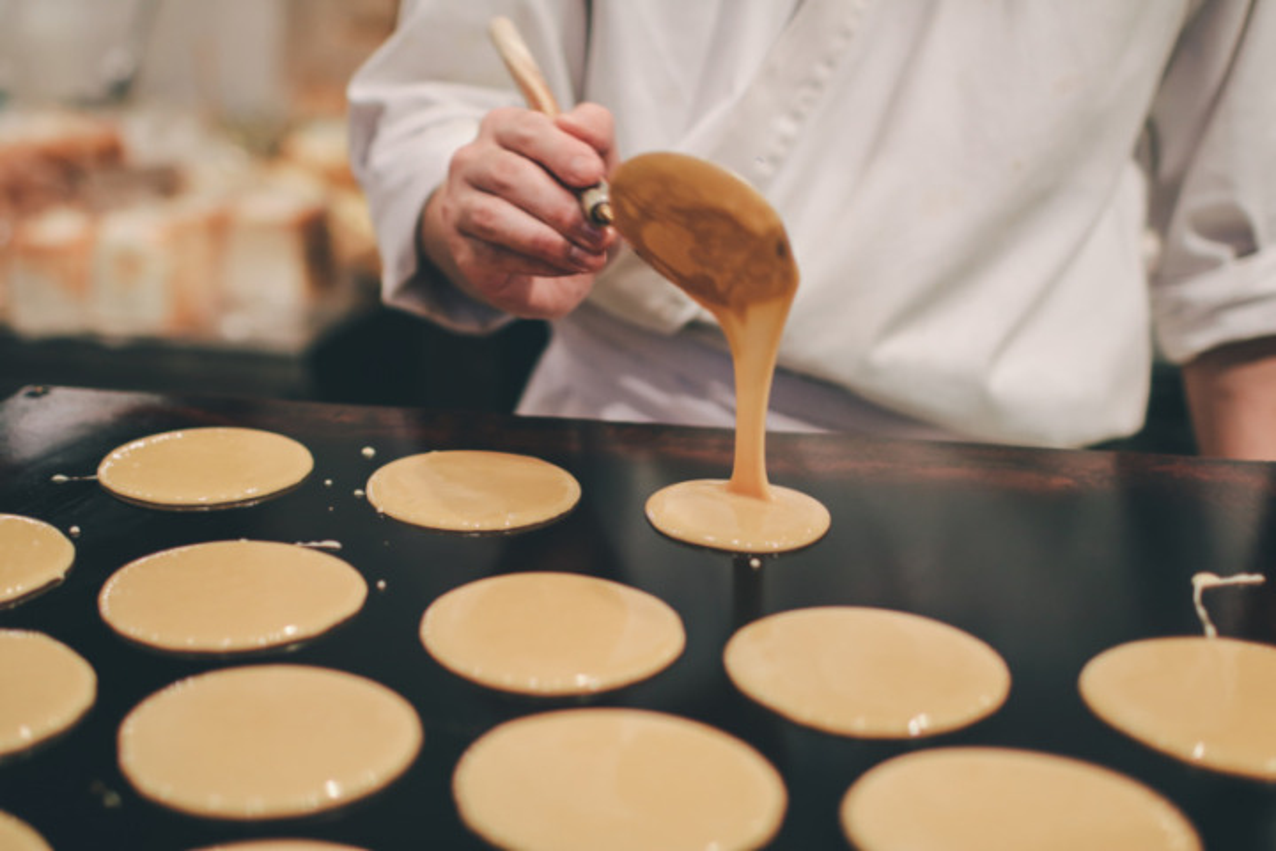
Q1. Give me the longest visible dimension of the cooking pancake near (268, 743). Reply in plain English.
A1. Measured end to end, the cooking pancake near (268, 743) is approximately 107 millimetres.

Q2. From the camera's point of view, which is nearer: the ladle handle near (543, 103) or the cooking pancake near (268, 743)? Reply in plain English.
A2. Of the ladle handle near (543, 103) and the cooking pancake near (268, 743), the shallower in depth is the cooking pancake.

